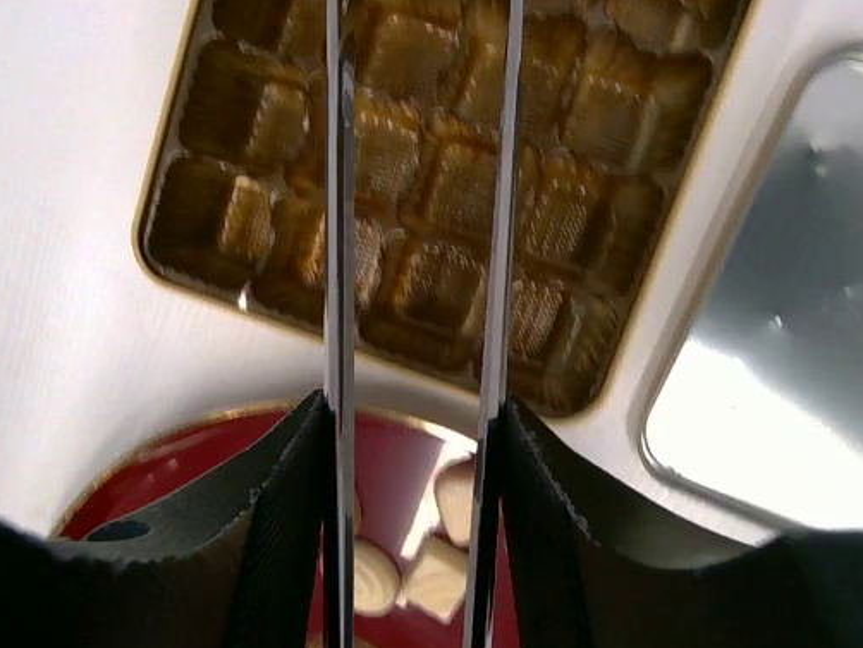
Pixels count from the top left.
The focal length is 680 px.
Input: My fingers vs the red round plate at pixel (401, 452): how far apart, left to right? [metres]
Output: left: 0.008 m
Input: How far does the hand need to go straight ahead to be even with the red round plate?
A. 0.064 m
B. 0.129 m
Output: A
